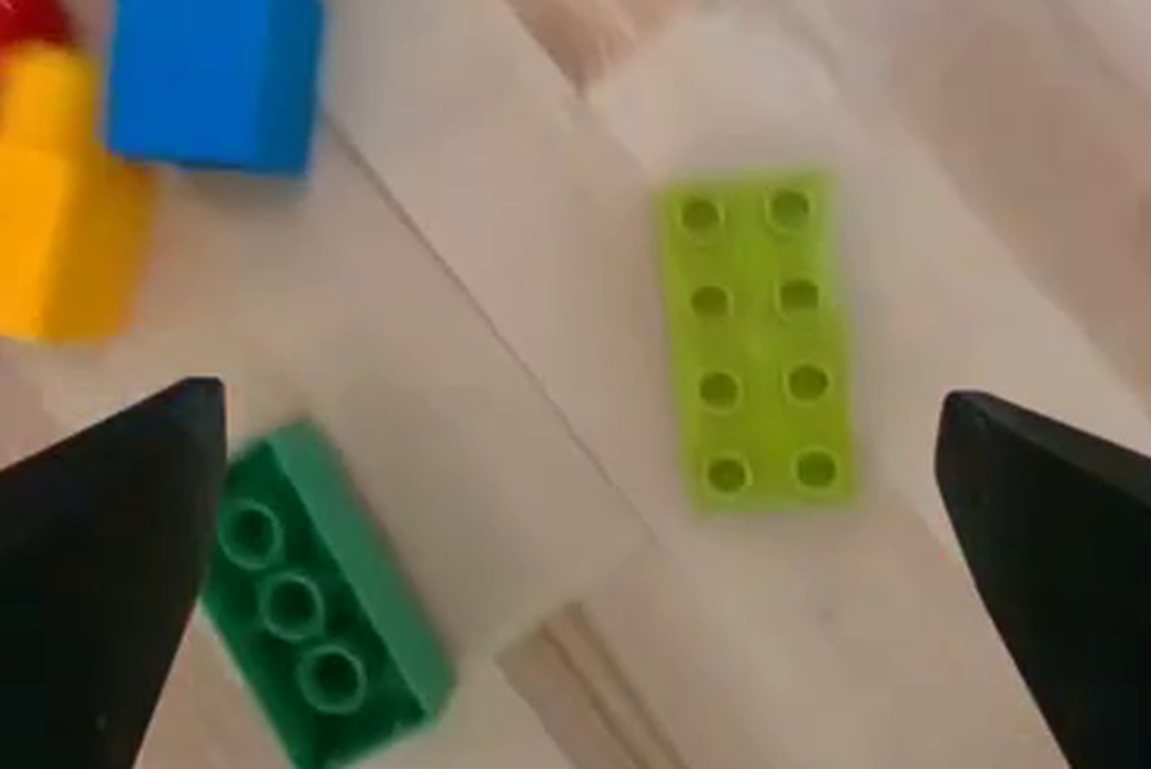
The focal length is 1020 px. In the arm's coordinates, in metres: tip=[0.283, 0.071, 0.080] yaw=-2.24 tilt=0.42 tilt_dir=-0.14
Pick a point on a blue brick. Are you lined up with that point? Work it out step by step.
Blue brick: at (213, 20)
Where the gripper would land: (652, 347)
Gap right in the picture ≈ -0.080 m
Gap up in the picture ≈ 0.062 m
Picture right, in the arm's axes = (cos(yaw), sin(yaw)) = (cos(-2.24), sin(-2.24)) = (-0.620, -0.784)
Picture up, in the arm's axes = (-sin(yaw), cos(yaw)) = (0.784, -0.620)
Move = gap right * picture right + gap up * picture up = -0.080 * (-0.620, -0.784) + 0.062 * (0.784, -0.620) = (0.098, 0.024) m
Goal = tip + move = (0.283, 0.071) + (0.098, 0.024) = (0.381, 0.095) m
Distance to move = sqrt(0.098^2 + 0.024^2) = 0.101 m
Lined up (within 0.02 m)? 0.101 >= 0.02, so no
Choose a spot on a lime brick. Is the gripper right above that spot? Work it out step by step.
Lime brick: at (760, 337)
Where the gripper would land: (652, 347)
Gap right in the picture ≈ 0.020 m
Gap up in the picture ≈ 0.003 m
Picture right, in the arm's axes = (cos(yaw), sin(yaw)) = (cos(-2.24), sin(-2.24)) = (-0.620, -0.784)
Picture up, in the arm's axes = (-sin(yaw), cos(yaw)) = (0.784, -0.620)
Move = gap right * picture right + gap up * picture up = 0.020 * (-0.620, -0.784) + 0.003 * (0.784, -0.620) = (-0.010, -0.018) m
Goal = tip + move = (0.283, 0.071) + (-0.010, -0.018) = (0.273, 0.053) m
Distance to move = sqrt((-0.010)^2 + (-0.018)^2) = 0.021 m
Lined up (within 0.02 m)? 0.021 >= 0.02, so no
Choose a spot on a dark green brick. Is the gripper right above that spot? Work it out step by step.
Dark green brick: at (312, 608)
Where the gripper would land: (652, 347)
Gap right in the picture ≈ -0.064 m
Gap up in the picture ≈ -0.051 m
Picture right, in the arm's axes = (cos(yaw), sin(yaw)) = (cos(-2.24), sin(-2.24)) = (-0.620, -0.784)
Picture up, in the arm's axes = (-sin(yaw), cos(yaw)) = (0.784, -0.620)
Move = gap right * picture right + gap up * picture up = -0.064 * (-0.620, -0.784) + (-0.051) * (0.784, -0.620) = (0.000, 0.082) m
Goal = tip + move = (0.283, 0.071) + (0.000, 0.082) = (0.283, 0.153) m
Distance to move = sqrt(0.000^2 + 0.082^2) = 0.082 m
Lined up (within 0.02 m)? 0.082 >= 0.02, so no
